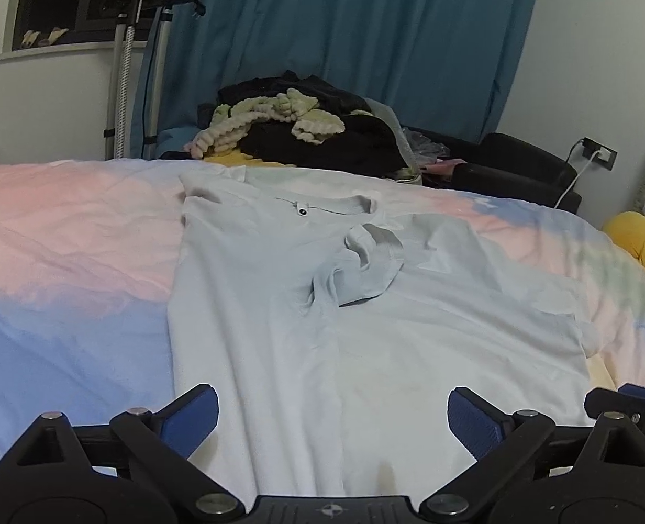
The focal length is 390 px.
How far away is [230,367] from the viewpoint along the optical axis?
0.252 m

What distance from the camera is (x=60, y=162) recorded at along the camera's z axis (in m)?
0.476

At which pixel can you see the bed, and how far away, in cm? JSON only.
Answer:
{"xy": [23, 271], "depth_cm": 27.9}

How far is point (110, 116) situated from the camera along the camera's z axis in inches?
44.31

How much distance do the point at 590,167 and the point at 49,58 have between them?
2.253 meters

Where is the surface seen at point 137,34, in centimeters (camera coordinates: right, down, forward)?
(-61.0, -77.0, 103.9)

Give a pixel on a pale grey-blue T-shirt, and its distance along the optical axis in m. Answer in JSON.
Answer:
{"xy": [347, 323], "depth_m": 0.322}

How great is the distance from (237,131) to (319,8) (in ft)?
2.200

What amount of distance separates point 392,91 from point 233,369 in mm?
1601

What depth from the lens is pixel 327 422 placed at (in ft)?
0.729

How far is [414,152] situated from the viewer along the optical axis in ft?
5.111

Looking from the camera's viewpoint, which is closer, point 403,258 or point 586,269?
point 403,258

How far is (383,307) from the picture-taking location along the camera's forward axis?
35.1 cm

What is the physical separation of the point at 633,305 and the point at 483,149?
1.467 meters

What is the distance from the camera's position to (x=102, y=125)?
1.321m

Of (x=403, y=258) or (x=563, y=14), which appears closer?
(x=403, y=258)

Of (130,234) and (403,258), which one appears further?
(403,258)

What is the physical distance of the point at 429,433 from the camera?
23.4 cm

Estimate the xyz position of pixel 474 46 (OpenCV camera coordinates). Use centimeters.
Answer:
(72.3, -106.5, 160.3)
